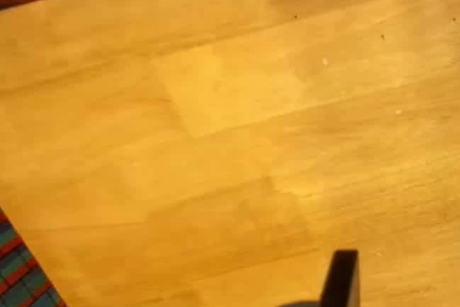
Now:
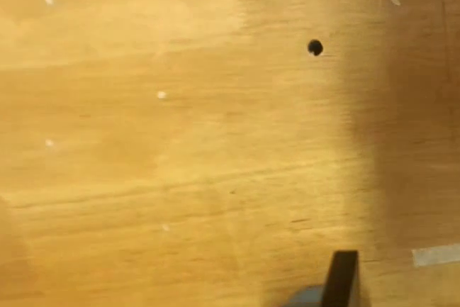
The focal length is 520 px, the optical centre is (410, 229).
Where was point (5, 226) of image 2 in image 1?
[294, 209]
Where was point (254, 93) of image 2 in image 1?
[458, 103]
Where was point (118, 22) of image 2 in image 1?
[367, 69]
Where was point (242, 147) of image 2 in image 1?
[450, 138]
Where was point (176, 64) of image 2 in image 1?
[406, 91]
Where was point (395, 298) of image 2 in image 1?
out of view
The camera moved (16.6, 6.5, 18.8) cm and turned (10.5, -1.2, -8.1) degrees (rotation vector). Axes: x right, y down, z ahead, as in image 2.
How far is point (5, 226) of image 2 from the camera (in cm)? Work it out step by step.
Same point in image 1: (294, 209)
Lens distortion: small
Corrected for the turn = (294, 209) rotated by (-10.5, 1.2, 8.1) degrees = (302, 289)
Disparity in x = 302 − 5 = 297 px
Pixels from centre = 302 − 410 = -108 px
Depth = (focal length × move right − pixels from centre × move ahead) ÷ disparity = (520 × 16.6 − (-108) × 18.8) ÷ 297 = (8632 − (-2030.4)) ÷ 297 = 10662.4 ÷ 297 = 35.9 cm
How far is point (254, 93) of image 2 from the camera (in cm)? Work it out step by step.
Same point in image 1: (458, 103)
Lens distortion: small
Corrected for the turn = (458, 103) rotated by (-10.5, 1.2, 8.1) degrees = (478, 209)
Disparity in x = 478 − 254 = 224 px
Pixels from centre = 478 − 410 = 68 px
Depth = (focal length × move right − pixels from centre × move ahead) ÷ disparity = (520 × 16.6 − 68 × 18.8) ÷ 224 = (8632 − 1278.4) ÷ 224 = 7353.6 ÷ 224 = 32.8 cm
